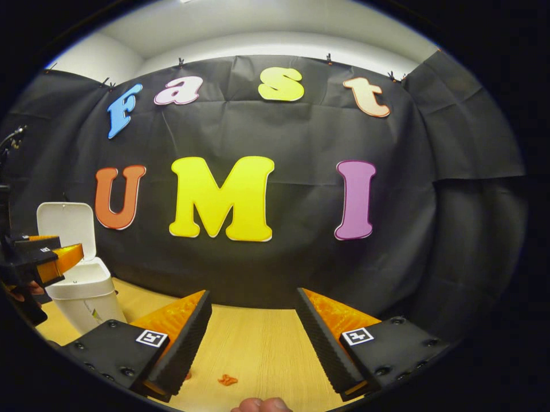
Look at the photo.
Estimate the true distance between the point at (x=219, y=77) and the point at (x=217, y=345). Answer in metres. A rough figure will do.
1.22 m
Quick one: depth of the point at (x=221, y=151)? Answer in metres. A rough figure will do.
0.59 m
Estimate depth: the point at (x=121, y=262). Answer in metres. A rough figure will do.
0.54 m
Which is further into the scene, the point at (x=217, y=345) or the point at (x=152, y=281)?
the point at (x=152, y=281)
Determine the distance from the point at (x=152, y=281) to the point at (x=221, y=151). Answer in metres. A rough figure will do.
0.66 m
As seen in the photo, which lies farther from the camera: the point at (x=219, y=77) or the point at (x=178, y=335)?
the point at (x=219, y=77)
What's the depth to the point at (x=221, y=317)? Answer in metres. A rough figure will do.
0.55 m
Length of the straight line joining the point at (x=178, y=335) and the point at (x=221, y=317)? Answer in metres. A rough figure will do.
0.64 m
